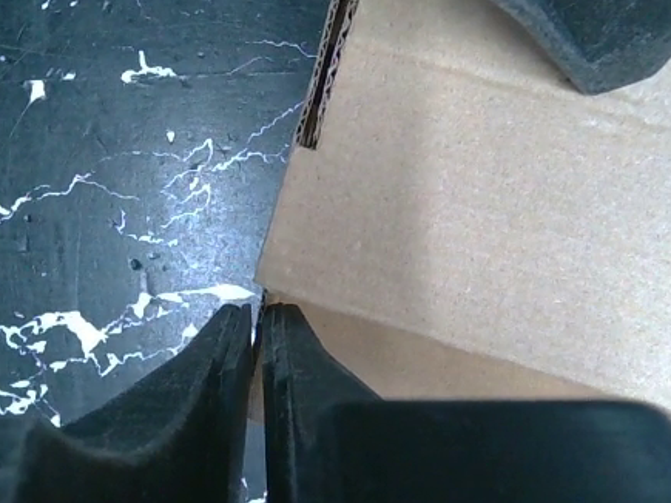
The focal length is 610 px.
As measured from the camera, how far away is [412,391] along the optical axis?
13.0 cm

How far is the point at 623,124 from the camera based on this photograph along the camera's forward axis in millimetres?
118

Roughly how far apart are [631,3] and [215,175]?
4.53 inches

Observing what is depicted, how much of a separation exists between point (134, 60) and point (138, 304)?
72 millimetres

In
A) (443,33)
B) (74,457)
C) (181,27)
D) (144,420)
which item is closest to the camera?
(74,457)

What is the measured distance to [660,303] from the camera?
0.120m

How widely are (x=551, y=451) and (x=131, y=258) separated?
162 millimetres

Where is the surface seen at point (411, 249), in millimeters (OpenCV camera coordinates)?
(15, 0, 122)

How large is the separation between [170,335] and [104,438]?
14.6 cm

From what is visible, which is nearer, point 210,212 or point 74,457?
point 74,457

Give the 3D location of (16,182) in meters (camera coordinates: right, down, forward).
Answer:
(-0.097, -0.021, 0.177)

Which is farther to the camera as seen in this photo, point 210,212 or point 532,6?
point 210,212

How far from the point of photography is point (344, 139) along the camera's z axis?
12.0cm

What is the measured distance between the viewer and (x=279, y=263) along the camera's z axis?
0.125 meters

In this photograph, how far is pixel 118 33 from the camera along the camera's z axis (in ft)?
0.558

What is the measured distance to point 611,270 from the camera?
12.0cm

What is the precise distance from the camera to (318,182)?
0.121m

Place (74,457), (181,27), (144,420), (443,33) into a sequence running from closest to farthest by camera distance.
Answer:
(74,457) < (144,420) < (443,33) < (181,27)

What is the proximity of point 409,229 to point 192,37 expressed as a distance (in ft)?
0.303

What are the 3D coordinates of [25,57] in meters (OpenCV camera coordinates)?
(-0.092, -0.057, 0.172)

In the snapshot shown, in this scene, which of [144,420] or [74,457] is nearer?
[74,457]

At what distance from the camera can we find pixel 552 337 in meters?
0.121

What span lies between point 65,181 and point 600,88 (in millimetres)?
144
